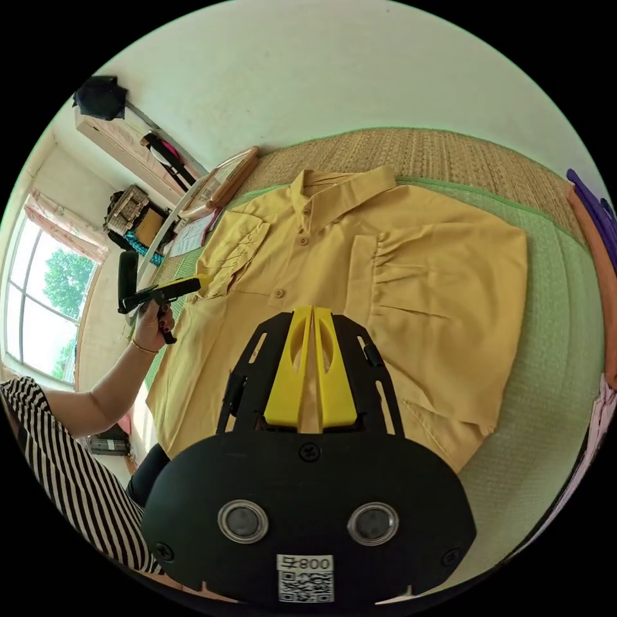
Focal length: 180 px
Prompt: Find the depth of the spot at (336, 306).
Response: roughly 26.5 centimetres

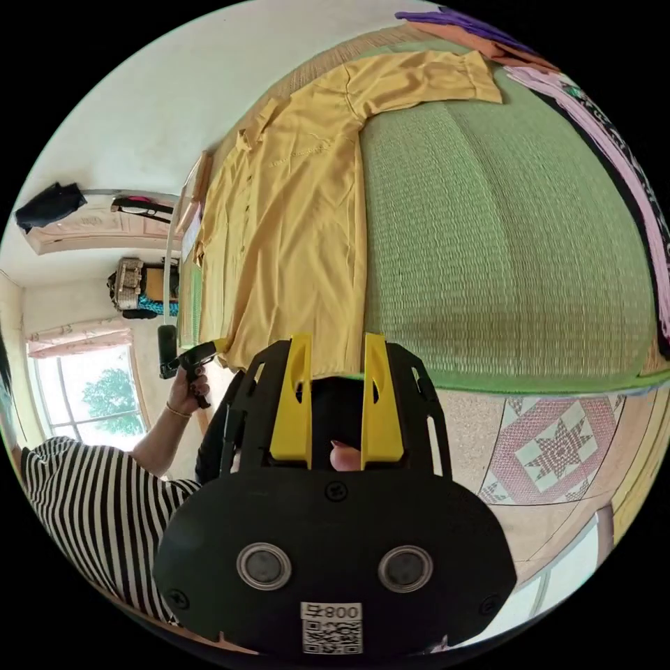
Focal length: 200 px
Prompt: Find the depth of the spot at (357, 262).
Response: roughly 23.4 centimetres

